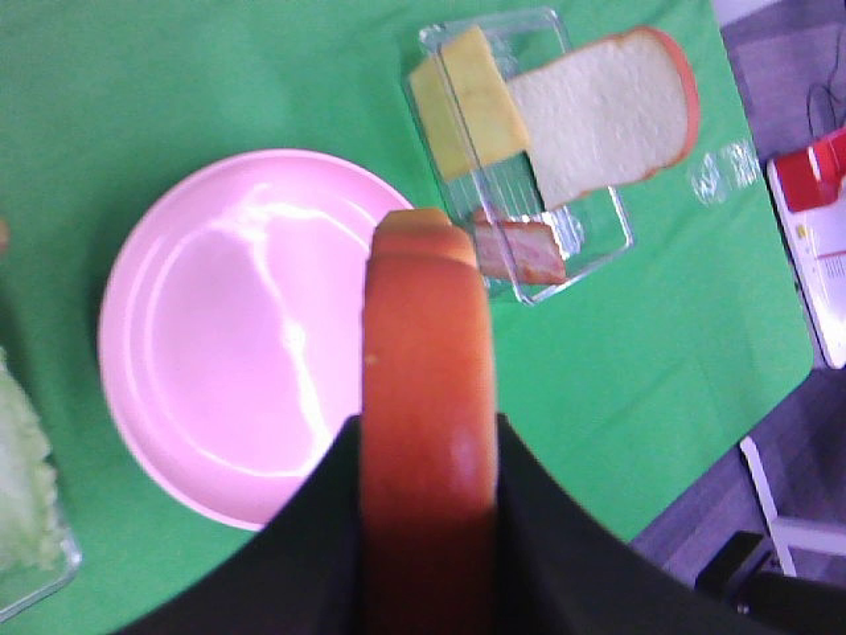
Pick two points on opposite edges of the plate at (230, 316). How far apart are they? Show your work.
Actual size: about 18.8 cm
Edges: (193, 509), (281, 150)
Size in the image = sqrt((281 - 193)^2 + (509 - 150)^2) = 370 px
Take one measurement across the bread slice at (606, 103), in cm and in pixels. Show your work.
Actual size: about 10.0 cm
Edges: (587, 45), (633, 182)
Size in the image = sqrt((633 - 587)^2 + (182 - 45)^2) = 145 px
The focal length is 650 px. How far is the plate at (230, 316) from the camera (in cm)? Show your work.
Depth = focal length * actual size / size in the image = 650 * 18.8 / 370 = 33.0 cm
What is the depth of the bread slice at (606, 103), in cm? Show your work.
Depth = focal length * actual size / size in the image = 650 * 10.0 / 145 = 44.8 cm
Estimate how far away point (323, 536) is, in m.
0.08
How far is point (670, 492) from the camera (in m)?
0.57
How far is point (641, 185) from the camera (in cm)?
60.3
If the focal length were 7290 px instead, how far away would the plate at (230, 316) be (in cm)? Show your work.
Depth = focal length * actual size / size in the image = 7290 * 18.8 / 370 = 370.4 cm
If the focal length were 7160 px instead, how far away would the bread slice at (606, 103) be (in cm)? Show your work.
Depth = focal length * actual size / size in the image = 7160 * 10.0 / 145 = 493.8 cm
